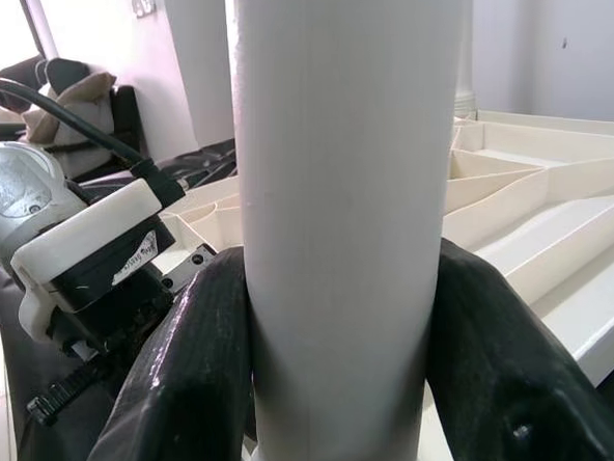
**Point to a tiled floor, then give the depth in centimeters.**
I can't find the tiled floor in this picture.

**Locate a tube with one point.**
x=344, y=236

